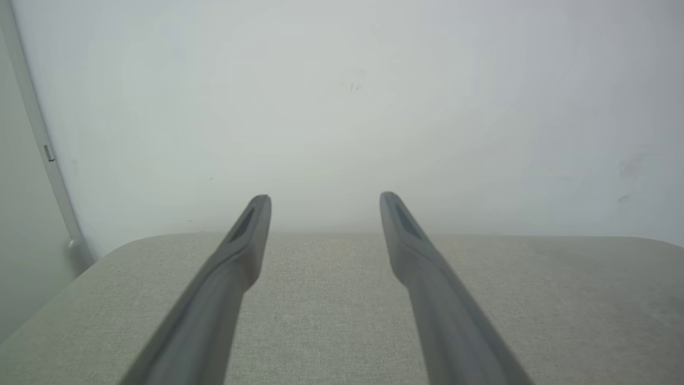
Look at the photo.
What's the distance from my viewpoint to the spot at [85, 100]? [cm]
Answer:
54.5cm.
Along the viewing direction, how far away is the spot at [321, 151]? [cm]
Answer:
61.2cm.
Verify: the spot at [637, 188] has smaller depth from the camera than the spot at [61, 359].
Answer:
No.
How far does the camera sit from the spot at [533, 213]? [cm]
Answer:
71.1cm.
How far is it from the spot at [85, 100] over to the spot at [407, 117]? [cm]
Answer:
68.0cm.
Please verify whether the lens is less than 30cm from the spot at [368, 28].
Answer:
No.
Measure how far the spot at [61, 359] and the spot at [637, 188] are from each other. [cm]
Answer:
116.4cm.
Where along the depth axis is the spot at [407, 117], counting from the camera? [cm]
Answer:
59.3cm.
